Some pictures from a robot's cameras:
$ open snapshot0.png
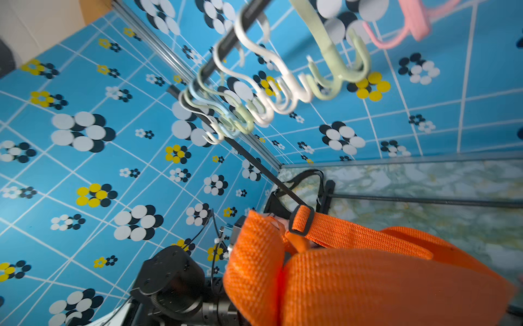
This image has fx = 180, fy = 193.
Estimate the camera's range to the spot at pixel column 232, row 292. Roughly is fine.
3 inches
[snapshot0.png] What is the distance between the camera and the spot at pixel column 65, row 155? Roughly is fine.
23 inches
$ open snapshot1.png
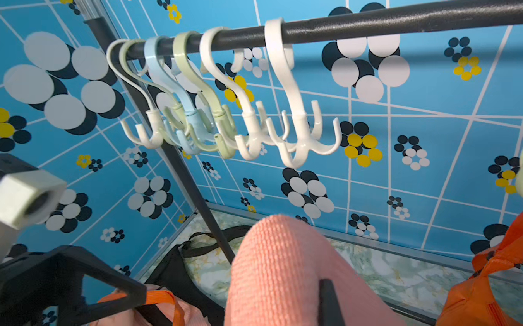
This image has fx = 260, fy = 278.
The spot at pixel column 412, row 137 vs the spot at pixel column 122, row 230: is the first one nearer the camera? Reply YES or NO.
YES
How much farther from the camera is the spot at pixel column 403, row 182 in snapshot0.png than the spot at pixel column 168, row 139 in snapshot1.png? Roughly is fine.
7 inches
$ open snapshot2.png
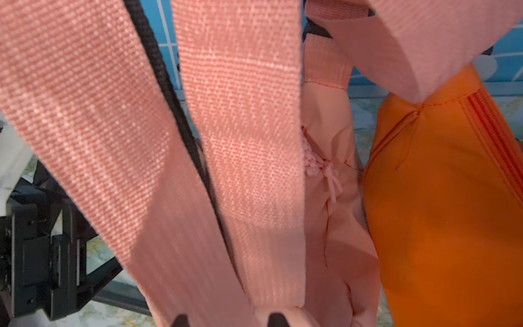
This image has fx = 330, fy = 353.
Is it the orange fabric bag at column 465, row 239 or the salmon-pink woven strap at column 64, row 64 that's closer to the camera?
the salmon-pink woven strap
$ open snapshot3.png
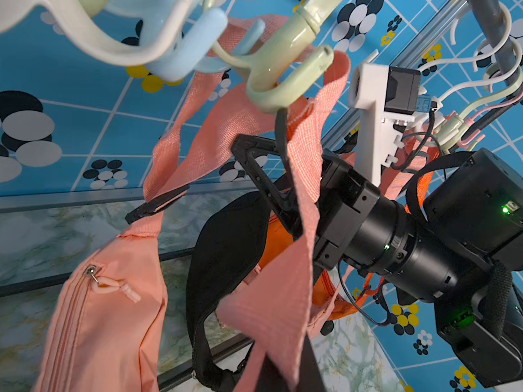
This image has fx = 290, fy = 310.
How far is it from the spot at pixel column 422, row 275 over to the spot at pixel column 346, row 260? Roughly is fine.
2 inches
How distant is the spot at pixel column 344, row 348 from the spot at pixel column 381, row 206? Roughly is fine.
24 inches
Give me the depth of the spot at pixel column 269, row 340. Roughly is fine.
3 inches
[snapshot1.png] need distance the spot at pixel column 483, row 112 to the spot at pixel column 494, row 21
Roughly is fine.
14 inches
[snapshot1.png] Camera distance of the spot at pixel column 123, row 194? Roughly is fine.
33 inches
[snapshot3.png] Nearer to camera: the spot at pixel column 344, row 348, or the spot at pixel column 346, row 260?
the spot at pixel column 346, row 260
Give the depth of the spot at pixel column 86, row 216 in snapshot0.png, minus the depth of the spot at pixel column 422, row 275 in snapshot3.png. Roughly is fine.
15 inches
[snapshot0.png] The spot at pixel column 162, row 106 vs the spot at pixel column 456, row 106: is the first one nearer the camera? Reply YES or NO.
NO
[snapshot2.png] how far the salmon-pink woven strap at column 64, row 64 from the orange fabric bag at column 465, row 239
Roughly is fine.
12 inches
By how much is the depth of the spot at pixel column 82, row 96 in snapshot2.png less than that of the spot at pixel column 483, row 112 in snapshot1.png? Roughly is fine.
12 inches
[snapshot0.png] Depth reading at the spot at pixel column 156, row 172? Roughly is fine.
29 inches
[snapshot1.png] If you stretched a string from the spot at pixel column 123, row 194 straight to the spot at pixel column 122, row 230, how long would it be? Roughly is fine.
4 inches
